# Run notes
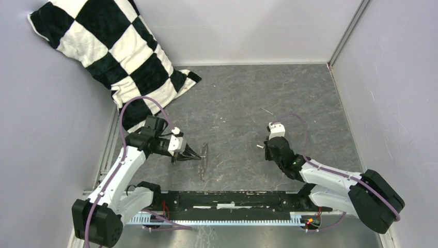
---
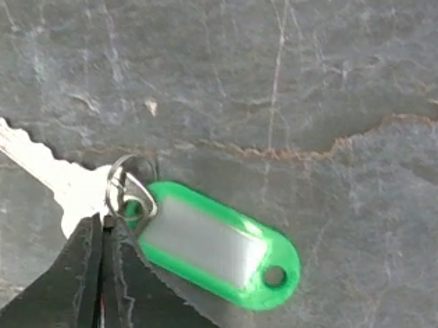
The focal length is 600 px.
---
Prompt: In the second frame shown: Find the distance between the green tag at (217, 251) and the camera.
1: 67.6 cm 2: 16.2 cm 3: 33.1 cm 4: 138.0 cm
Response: 2

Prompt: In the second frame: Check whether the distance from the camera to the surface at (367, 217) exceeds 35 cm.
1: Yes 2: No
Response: 2

